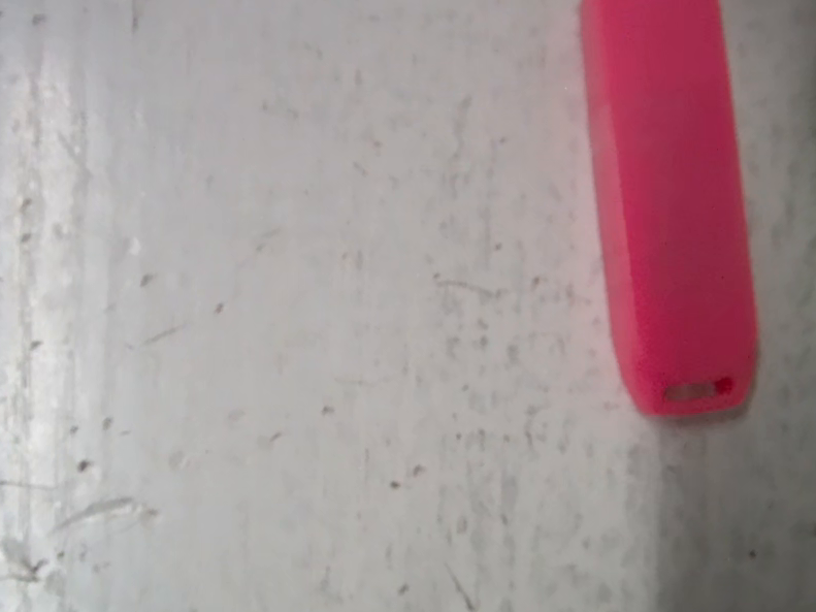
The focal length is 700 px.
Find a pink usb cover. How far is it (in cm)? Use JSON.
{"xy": [653, 32], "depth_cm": 9.6}
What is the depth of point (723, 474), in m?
0.104
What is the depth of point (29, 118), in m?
0.097
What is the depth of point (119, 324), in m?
0.098
